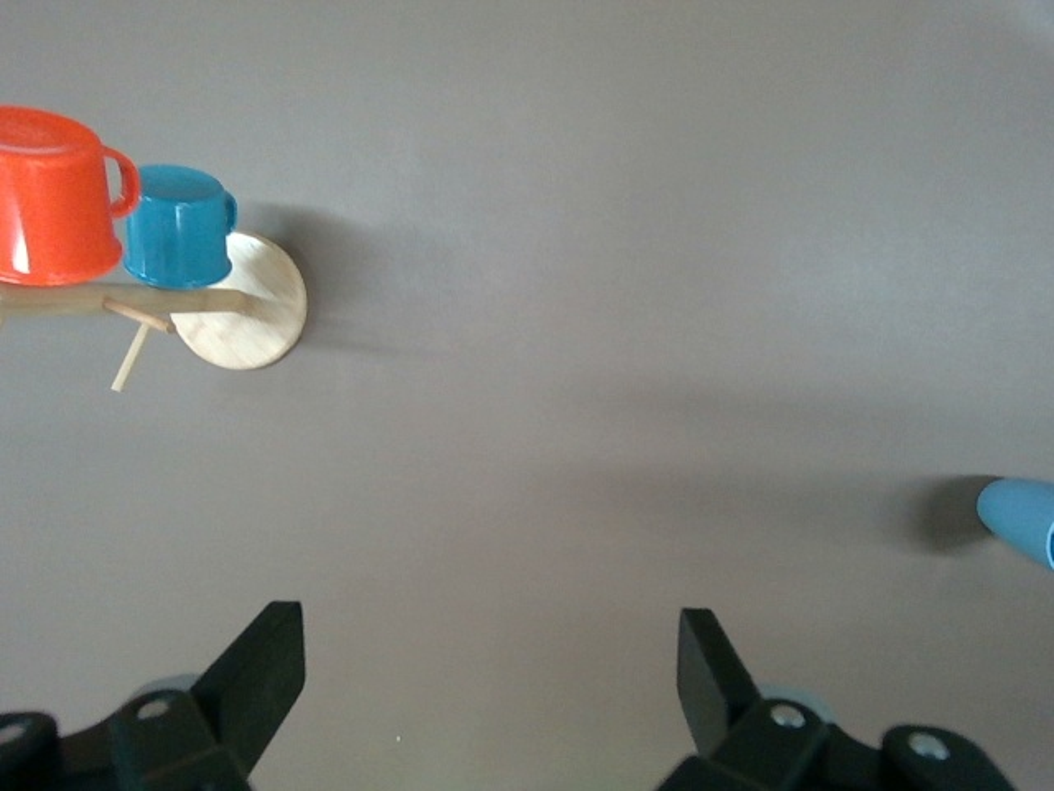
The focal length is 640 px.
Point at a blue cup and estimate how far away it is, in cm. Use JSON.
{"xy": [185, 218], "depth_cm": 45.2}
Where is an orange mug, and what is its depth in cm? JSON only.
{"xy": [56, 210], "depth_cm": 32.7}
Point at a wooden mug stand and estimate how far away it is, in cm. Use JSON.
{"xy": [239, 322], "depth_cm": 60.5}
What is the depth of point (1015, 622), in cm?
64.7
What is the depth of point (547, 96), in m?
0.581
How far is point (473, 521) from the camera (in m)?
0.642
